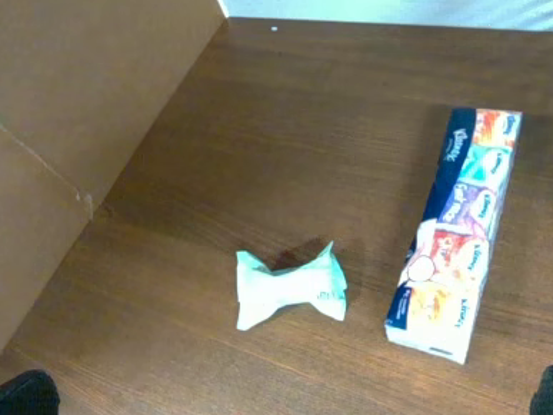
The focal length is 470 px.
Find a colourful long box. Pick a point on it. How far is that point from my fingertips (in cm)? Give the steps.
Where the fingertips would meet: at (305, 395), depth ≈ 9.5 cm
Colourful long box: at (446, 266), depth ≈ 42.3 cm
Ahead = object depth − fingertip depth = 42.3 − 9.5 = 32.8 cm
Right of the fingertips ≈ 12.6 cm
Down from the fingertips ≈ -0.1 cm
Total distance = √(ahead² + right² + down²) = √(32.8² + 12.6² + (-0.1)²) = 35.1 cm
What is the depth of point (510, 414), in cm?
40.2
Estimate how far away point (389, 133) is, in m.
0.592
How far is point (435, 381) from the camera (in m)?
0.432
